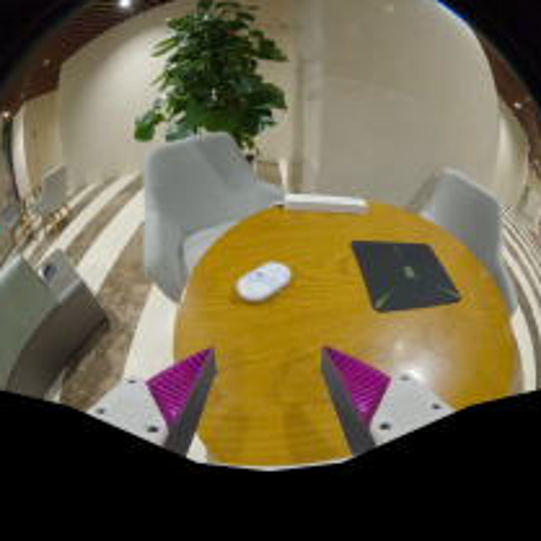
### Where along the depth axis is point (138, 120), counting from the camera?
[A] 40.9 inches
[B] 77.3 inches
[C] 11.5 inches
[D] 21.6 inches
[A]

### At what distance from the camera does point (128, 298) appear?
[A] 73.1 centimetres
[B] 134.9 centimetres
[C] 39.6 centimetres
[B]

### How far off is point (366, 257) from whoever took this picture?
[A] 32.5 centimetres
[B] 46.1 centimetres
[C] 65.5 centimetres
[B]

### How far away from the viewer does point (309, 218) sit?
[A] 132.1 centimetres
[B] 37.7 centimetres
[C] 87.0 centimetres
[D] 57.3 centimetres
[D]

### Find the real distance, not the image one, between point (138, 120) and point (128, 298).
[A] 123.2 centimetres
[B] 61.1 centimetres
[A]

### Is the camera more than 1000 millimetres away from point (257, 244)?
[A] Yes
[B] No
[B]

